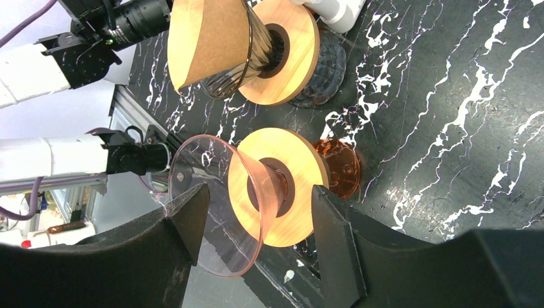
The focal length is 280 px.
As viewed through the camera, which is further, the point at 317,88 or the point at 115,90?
the point at 115,90

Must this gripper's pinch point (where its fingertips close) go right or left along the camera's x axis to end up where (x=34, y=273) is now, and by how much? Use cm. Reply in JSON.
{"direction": "left", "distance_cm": 3.0}

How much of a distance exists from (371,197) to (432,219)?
7.2cm

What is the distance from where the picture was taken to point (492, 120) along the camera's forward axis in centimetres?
28.1

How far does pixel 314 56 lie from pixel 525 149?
0.739 feet

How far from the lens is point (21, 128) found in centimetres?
65.2

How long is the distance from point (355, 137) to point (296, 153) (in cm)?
14.2

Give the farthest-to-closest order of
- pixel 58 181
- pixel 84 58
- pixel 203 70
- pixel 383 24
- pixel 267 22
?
pixel 58 181, pixel 84 58, pixel 383 24, pixel 267 22, pixel 203 70

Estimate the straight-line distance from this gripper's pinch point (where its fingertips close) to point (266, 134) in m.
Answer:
0.137

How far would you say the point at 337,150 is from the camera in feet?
1.247

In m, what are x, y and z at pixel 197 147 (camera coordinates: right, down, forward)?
(-0.063, -0.008, 0.233)

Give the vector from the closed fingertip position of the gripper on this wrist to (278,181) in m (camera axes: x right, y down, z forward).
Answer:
(0.014, 0.006, 0.109)

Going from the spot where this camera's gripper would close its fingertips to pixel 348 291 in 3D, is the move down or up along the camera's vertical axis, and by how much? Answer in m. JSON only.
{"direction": "down", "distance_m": 0.021}

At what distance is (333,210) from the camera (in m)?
0.102

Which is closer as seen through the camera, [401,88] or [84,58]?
[401,88]

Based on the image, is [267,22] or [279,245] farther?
[267,22]

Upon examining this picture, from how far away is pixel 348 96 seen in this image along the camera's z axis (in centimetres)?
37.2

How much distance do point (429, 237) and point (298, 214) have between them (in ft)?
0.568

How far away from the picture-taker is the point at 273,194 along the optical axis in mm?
237

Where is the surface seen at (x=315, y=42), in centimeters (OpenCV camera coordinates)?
(4.4, -11.7, 28.3)

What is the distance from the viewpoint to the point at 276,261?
462 millimetres

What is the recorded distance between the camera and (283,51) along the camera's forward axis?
0.304 meters

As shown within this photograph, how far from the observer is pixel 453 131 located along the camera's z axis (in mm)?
302

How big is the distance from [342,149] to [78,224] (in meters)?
0.913

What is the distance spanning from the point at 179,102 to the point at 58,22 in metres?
0.319

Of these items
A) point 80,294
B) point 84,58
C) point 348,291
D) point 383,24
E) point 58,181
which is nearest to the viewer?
point 80,294

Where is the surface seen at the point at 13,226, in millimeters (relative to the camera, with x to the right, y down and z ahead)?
(-1103, 298, 1174)
